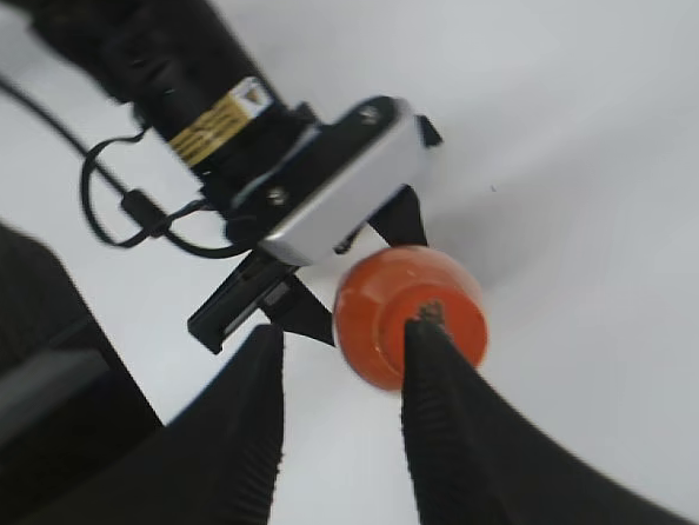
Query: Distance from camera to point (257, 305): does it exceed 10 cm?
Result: yes
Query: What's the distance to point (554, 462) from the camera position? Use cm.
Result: around 7.2 cm
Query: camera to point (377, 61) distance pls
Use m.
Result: around 0.421 m
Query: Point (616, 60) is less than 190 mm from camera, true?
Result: no
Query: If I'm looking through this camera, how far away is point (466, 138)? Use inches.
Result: around 16.4 in
